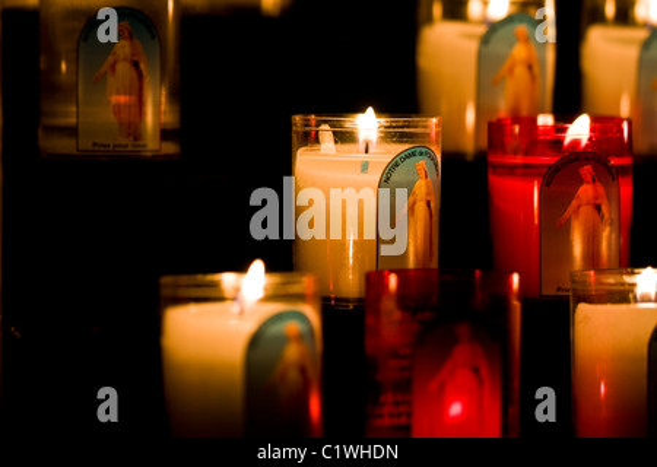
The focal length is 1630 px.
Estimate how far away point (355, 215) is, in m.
0.627
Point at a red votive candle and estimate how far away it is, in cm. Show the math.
Location: (559, 197)
Edge pixels: (548, 295), (568, 123)
Size in the image = sqrt((568 - 548)^2 + (295 - 123)^2) = 173 px
True size: about 6.8 cm
Depth = focal length * true size / size in the image = 1630 * 6.8 / 173 = 64.1 cm
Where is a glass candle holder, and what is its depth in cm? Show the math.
Location: (364, 197)
Edge pixels: (342, 299), (381, 117)
Size in the image = sqrt((381 - 342)^2 + (299 - 117)^2) = 186 px
True size: about 7.2 cm
Depth = focal length * true size / size in the image = 1630 * 7.2 / 186 = 63.1 cm
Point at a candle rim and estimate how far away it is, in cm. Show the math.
Location: (234, 285)
Edge pixels: (159, 286), (316, 283)
Size in the image = sqrt((316 - 159)^2 + (286 - 283)^2) = 157 px
True size: about 5.3 cm
Depth = focal length * true size / size in the image = 1630 * 5.3 / 157 = 55.0 cm
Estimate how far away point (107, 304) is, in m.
0.663
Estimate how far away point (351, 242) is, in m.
0.629
